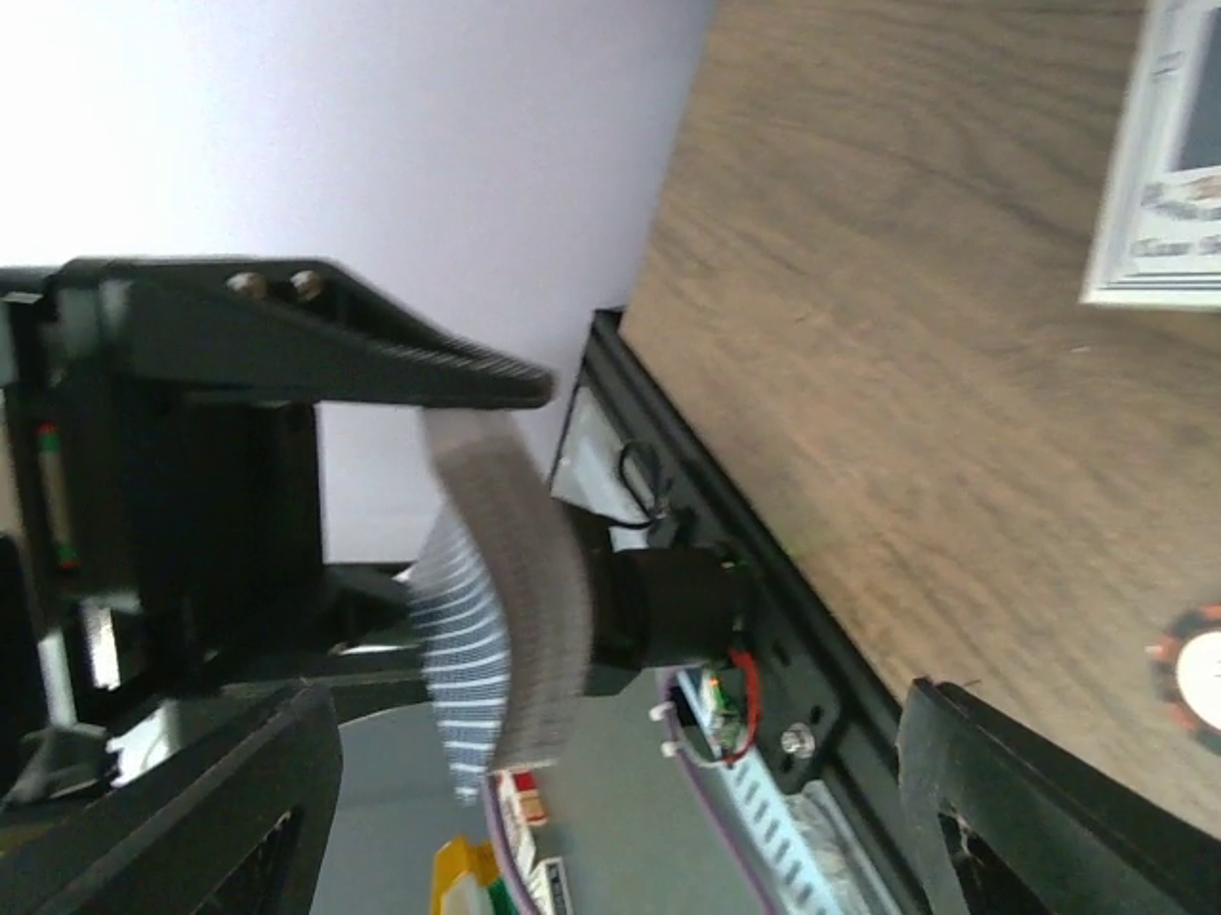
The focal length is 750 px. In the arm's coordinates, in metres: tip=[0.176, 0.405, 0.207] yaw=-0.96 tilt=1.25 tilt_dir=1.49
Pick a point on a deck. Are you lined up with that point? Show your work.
Deck: at (500, 601)
Spot straight below the gripper: right of the image
Offset right in the image ~ -0.024 m
Offset up in the image ~ 0.016 m
Image right, in the arm's axes = (cos(yaw), sin(yaw)) = (cos(-0.96), sin(-0.96)) = (0.574, -0.819)
Image up, in the arm's axes = (-sin(yaw), cos(yaw)) = (0.819, 0.574)
Move = offset right * image right + offset up * image up = -0.024 * (0.574, -0.819) + 0.016 * (0.819, 0.574) = (-0.001, 0.029) m
Target = tip + move = (0.176, 0.405) + (-0.001, 0.029) = (0.175, 0.434) m
Distance to move = sqrt((-0.001)**2 + 0.029**2) = 0.029 m
Lined up (within 0.02 m)? 0.029 >= 0.02, so no
